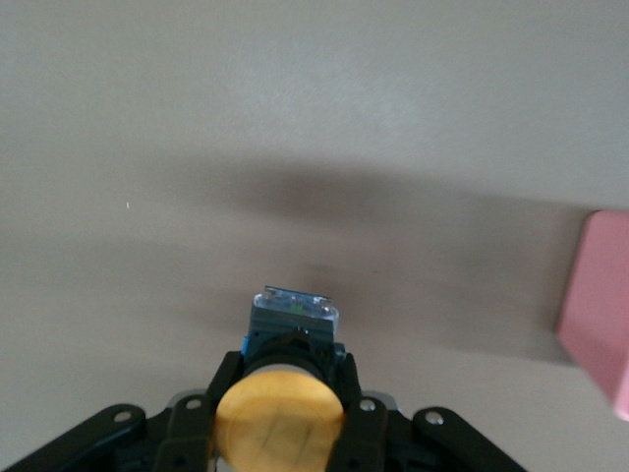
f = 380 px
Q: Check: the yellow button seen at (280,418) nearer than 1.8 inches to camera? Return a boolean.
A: False
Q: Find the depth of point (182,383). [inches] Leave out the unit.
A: 11.0
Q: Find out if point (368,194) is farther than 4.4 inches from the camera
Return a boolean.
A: True
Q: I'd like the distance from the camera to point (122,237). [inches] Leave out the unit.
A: 10.0
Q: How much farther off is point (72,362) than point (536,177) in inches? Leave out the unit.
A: 1.6
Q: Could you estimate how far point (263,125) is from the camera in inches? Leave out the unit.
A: 9.3
